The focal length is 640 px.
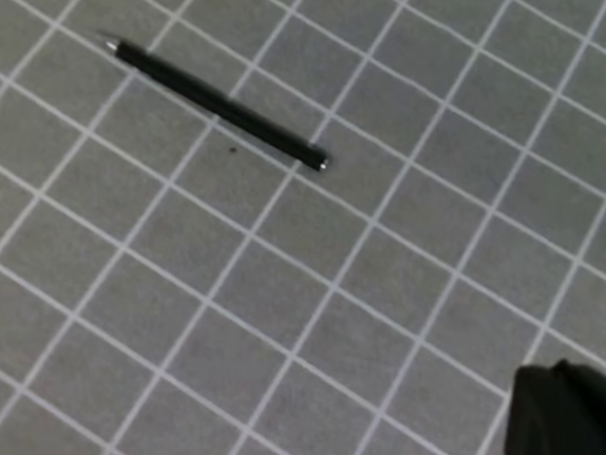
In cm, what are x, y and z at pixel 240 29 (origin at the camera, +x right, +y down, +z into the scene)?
(-3.4, -10.6, 34.7)

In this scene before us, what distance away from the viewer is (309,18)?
35.2 centimetres

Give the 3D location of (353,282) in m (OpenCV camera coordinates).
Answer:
(0.025, 0.027, 0.316)

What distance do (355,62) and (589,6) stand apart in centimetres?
14.0

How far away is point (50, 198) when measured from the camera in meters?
0.32

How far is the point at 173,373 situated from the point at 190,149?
0.11 metres

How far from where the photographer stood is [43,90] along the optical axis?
12.98 inches

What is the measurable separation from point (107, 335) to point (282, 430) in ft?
0.31

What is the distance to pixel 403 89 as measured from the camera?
0.35 metres

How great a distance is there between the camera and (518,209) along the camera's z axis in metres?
0.33

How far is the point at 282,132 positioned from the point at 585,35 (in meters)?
0.18

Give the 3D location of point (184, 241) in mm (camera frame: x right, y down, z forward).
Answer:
(-59, 7, 316)

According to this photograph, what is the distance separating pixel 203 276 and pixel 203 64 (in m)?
0.11

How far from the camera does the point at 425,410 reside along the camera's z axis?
30.5cm

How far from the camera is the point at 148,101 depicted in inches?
13.11

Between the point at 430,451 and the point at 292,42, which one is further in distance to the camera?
the point at 292,42

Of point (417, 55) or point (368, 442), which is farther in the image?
point (417, 55)

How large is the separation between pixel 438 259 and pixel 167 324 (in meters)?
0.14

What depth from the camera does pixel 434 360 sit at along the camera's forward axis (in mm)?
310

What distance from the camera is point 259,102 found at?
1.107 ft
